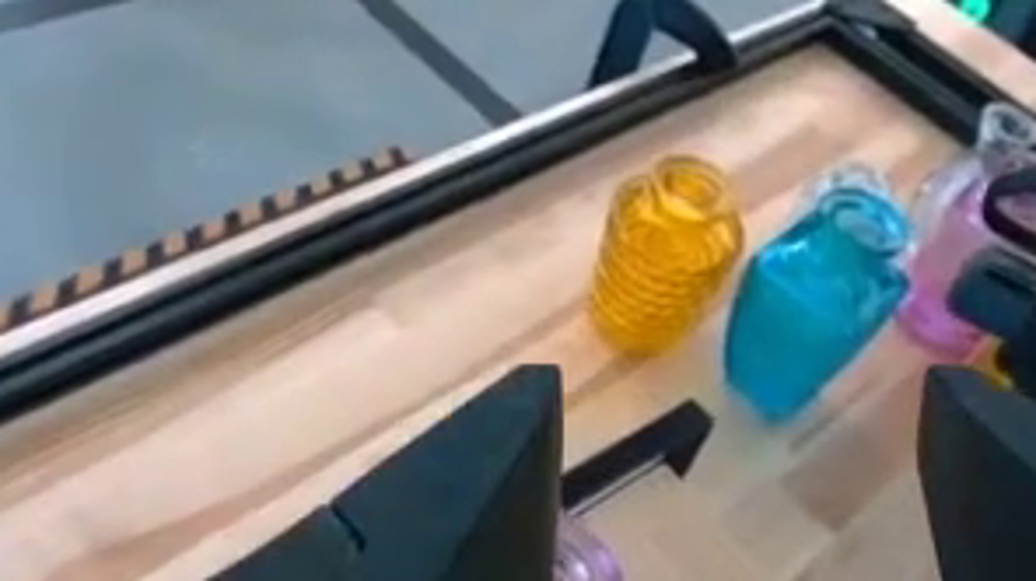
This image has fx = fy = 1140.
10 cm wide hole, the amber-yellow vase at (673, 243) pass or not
yes
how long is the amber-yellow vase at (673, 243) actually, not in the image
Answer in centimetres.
11.0 cm
